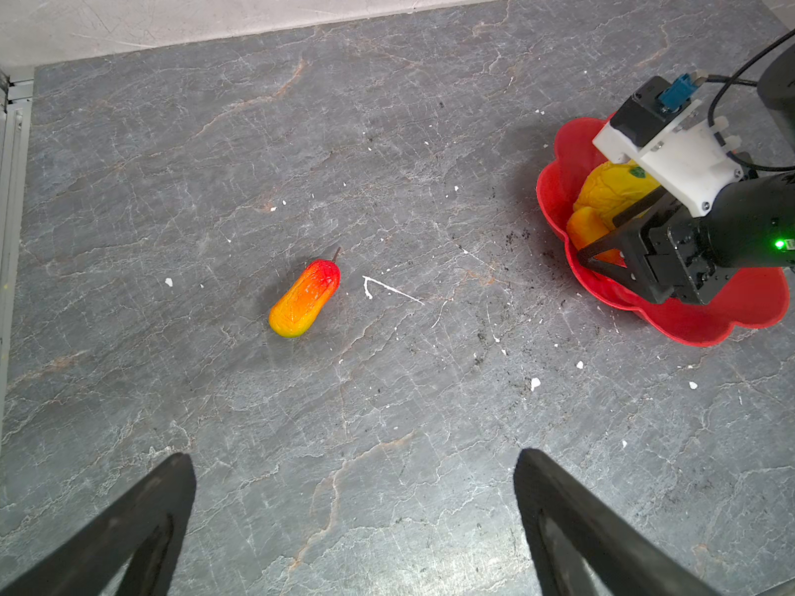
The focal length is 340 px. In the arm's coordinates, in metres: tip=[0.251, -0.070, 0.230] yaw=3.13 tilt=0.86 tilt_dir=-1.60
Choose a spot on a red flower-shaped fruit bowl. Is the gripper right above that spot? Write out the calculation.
Red flower-shaped fruit bowl: at (752, 301)
Where the gripper would land: (348, 448)
Error right in the image ≈ 0.384 m
Error up in the image ≈ 0.117 m
Image right, in the arm's axes = (cos(yaw), sin(yaw)) = (cos(3.13), sin(3.13)) = (-1.000, 0.012)
Image up, in the arm's axes = (-sin(yaw), cos(yaw)) = (-0.012, -1.000)
Move = error right × image right + error up × image up = 0.384 × (-1.000, 0.012) + 0.117 × (-0.012, -1.000) = (-0.385, -0.112) m
Goal = tip + move = (0.251, -0.070) + (-0.385, -0.112) = (-0.134, -0.182) m
Length of the move = √((-0.385)² + (-0.112)²) = 0.401 m
Lined up (within 0.02 m)? 0.401 ≥ 0.02, so no
